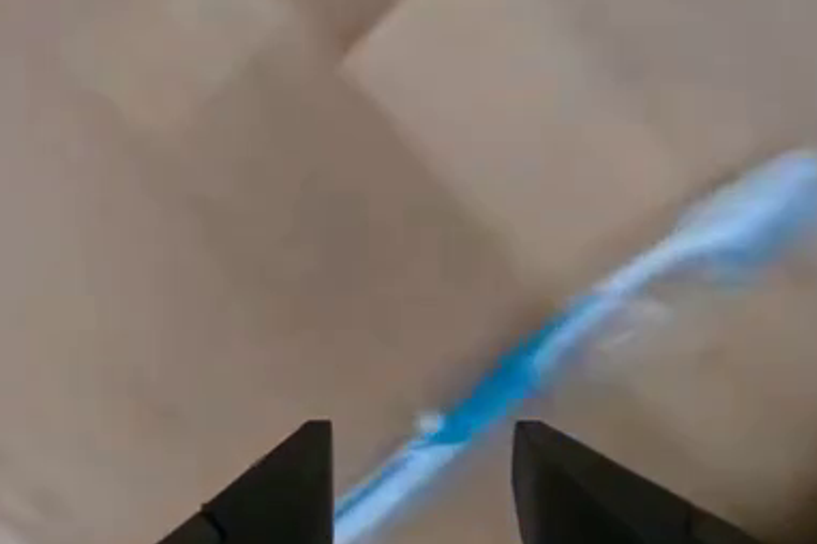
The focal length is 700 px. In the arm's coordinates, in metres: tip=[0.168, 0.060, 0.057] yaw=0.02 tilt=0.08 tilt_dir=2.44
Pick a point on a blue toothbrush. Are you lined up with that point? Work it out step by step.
Blue toothbrush: at (528, 365)
Where the gripper would land: (424, 326)
Offset right in the image ≈ 0.026 m
Offset up in the image ≈ -0.010 m
Image right, in the arm's axes = (cos(yaw), sin(yaw)) = (cos(0.02), sin(0.02)) = (1.000, 0.020)
Image up, in the arm's axes = (-sin(yaw), cos(yaw)) = (-0.020, 1.000)
Move = offset right × image right + offset up × image up = 0.026 × (1.000, 0.020) + (-0.010) × (-0.020, 1.000) = (0.026, -0.009) m
New position = tip + move = (0.168, 0.060) + (0.026, -0.009) = (0.194, 0.051) m
Distance to move = √(0.026² + (-0.009)²) = 0.028 m
Lined up (within 0.02 m)? 0.028 ≥ 0.02, so no
